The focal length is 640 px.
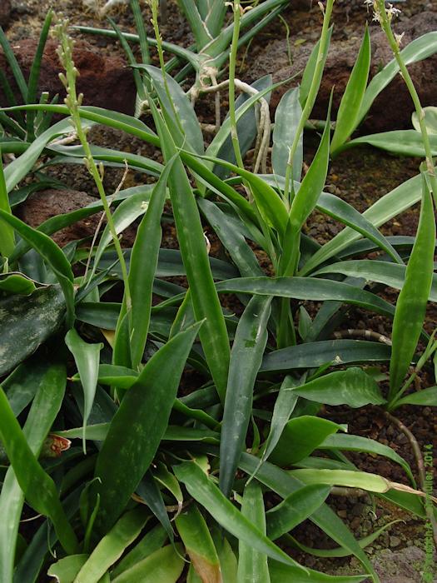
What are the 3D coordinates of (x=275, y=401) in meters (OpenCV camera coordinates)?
(0.09, 0.18, 1.05)

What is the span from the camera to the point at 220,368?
1.00 m

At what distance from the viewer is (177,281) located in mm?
1328

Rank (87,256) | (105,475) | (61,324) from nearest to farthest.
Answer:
(105,475), (61,324), (87,256)

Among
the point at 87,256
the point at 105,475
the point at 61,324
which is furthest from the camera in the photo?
the point at 87,256

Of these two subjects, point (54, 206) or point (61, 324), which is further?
point (54, 206)

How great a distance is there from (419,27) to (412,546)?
50.1 inches

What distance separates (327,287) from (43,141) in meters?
0.61

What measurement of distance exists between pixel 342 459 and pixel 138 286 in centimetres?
44

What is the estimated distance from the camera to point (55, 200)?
1351 mm

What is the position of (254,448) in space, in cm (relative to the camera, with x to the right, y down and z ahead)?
(6, 25, 100)

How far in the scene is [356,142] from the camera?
1430 mm

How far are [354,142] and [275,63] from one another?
0.46 metres

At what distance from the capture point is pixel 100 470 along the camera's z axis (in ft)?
2.88

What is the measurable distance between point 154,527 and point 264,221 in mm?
531

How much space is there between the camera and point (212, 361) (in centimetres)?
99

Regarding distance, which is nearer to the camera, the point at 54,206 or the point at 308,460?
the point at 308,460

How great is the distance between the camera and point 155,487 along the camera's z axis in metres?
0.91

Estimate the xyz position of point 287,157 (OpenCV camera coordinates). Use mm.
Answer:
(141, -273, 1311)

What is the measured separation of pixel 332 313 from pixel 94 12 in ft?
4.41

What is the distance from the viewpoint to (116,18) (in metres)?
1.98

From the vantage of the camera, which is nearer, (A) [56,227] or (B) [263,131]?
(A) [56,227]

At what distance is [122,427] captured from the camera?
2.80 feet
